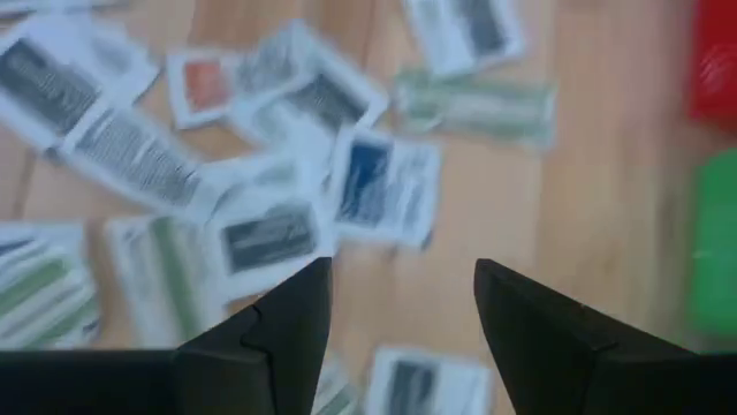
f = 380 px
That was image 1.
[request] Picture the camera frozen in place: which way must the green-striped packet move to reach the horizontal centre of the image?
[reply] Left
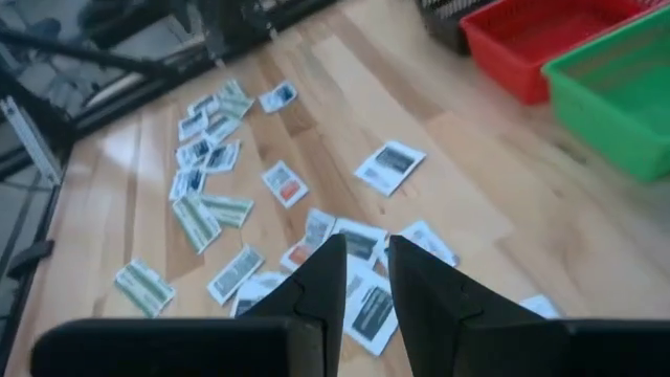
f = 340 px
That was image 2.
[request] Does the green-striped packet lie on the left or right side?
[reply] Left
